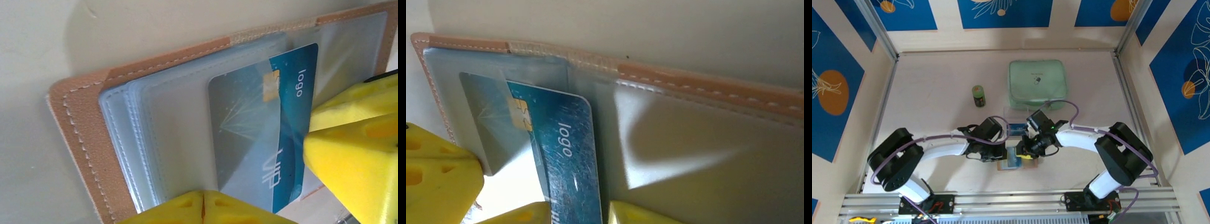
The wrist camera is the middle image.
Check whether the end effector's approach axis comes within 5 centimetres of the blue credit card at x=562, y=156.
Yes

